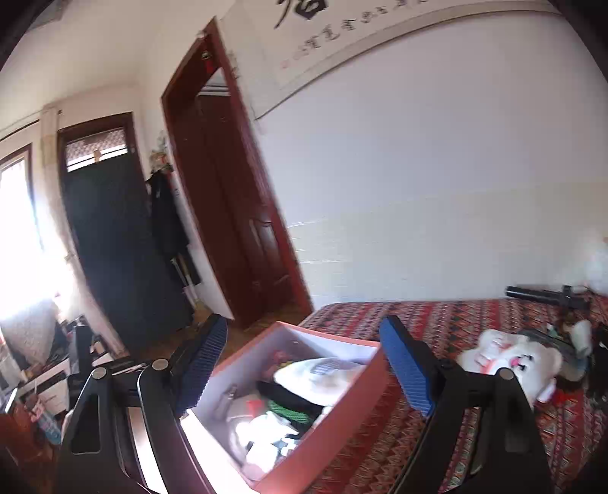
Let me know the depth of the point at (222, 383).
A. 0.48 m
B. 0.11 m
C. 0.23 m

A

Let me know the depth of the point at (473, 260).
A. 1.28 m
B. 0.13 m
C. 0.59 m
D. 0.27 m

C

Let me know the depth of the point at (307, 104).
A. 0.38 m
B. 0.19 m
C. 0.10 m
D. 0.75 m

D

